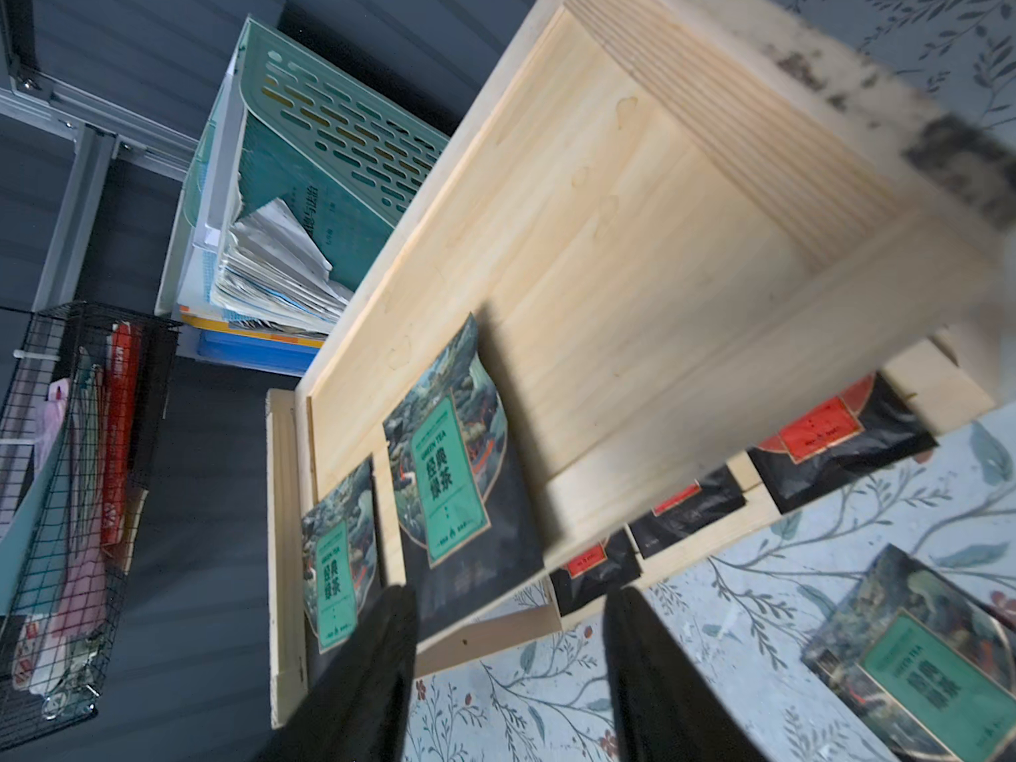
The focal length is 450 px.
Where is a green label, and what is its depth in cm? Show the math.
Location: (968, 710)
Opposite edges: (919, 721), (969, 661)
Size in the image = sqrt((969 - 919)**2 + (721 - 661)**2) = 78 px
Physical size ~ 3.6 cm
Depth = focal length * physical size / size in the image = 450 * 3.6 / 78 = 20.8 cm
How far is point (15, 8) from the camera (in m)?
0.444
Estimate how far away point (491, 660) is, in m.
0.425
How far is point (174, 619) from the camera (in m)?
0.579
